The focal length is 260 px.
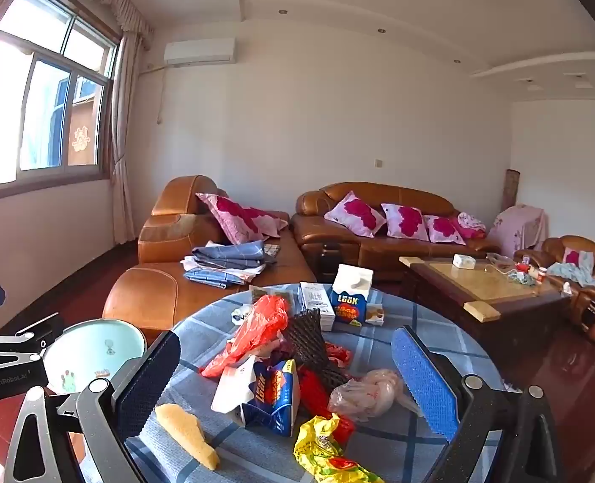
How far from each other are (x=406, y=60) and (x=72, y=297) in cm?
424.8

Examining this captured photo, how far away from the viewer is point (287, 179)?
9.025 feet

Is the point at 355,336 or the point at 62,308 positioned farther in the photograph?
the point at 62,308

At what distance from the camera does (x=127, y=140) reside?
7.605 feet

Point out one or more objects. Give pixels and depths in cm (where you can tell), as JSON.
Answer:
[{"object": "white box", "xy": [316, 304]}, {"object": "yellow sponge wedge", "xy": [189, 435], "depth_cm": 18.6}, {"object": "upright milk carton", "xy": [350, 296], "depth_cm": 47.9}, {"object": "brown leather sofa", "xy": [379, 249], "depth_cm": 201.2}, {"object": "wooden coffee table", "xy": [486, 284], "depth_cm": 117.4}, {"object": "yellow wrapper", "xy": [333, 461], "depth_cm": 17.1}]

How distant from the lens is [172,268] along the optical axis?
118.3 centimetres

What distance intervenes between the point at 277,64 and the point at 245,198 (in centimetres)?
157.6

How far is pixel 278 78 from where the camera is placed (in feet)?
8.003

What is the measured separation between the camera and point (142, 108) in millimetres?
2262

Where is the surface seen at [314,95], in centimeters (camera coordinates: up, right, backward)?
(160.5, 20.7, -254.2)

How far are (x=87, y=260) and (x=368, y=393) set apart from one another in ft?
8.214

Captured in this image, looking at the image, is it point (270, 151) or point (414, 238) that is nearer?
point (414, 238)

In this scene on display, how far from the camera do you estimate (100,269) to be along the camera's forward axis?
6.393ft

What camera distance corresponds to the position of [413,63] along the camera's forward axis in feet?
8.220

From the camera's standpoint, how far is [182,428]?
0.192m

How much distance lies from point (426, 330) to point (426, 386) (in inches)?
18.18

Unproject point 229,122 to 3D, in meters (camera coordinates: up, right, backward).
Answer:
(1.274, -0.702, -2.503)

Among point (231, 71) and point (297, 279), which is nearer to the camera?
point (297, 279)
